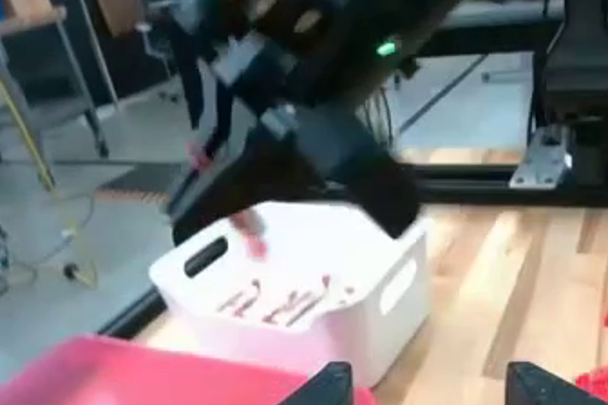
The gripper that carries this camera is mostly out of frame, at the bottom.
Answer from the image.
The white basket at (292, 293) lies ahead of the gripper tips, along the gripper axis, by 41 cm.
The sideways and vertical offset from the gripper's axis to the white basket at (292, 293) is 9 cm to the left and 14 cm down.
